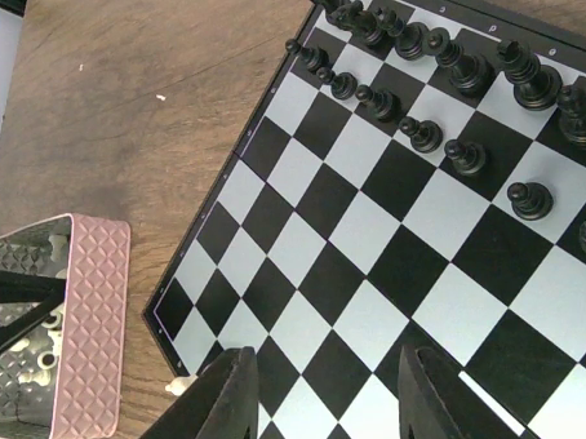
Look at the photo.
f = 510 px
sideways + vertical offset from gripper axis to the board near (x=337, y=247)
right: 0.6 cm, down: 6.5 cm
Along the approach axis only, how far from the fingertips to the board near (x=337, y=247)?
15.7 cm
